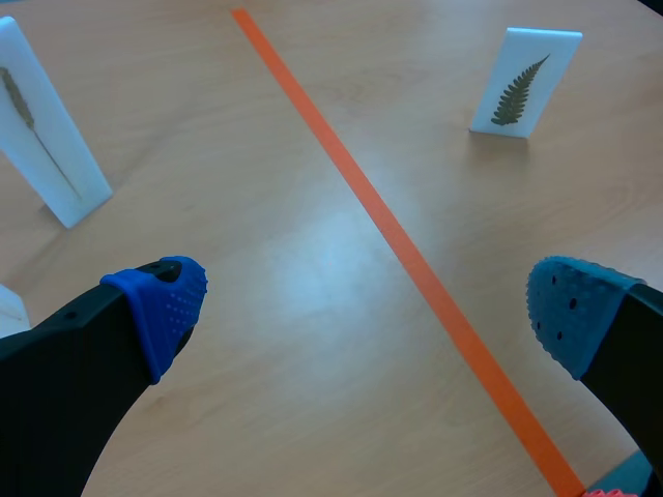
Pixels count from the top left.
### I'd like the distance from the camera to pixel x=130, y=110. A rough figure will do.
391 millimetres

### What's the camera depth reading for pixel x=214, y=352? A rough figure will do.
282 millimetres

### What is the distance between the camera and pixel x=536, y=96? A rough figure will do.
397 millimetres

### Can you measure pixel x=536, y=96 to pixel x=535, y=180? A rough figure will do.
83 millimetres

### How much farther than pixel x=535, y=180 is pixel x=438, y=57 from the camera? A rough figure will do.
88 millimetres

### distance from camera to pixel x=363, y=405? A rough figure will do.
274 millimetres

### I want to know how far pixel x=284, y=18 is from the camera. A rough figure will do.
495 millimetres

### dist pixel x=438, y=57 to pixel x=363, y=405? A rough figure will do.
413 millimetres

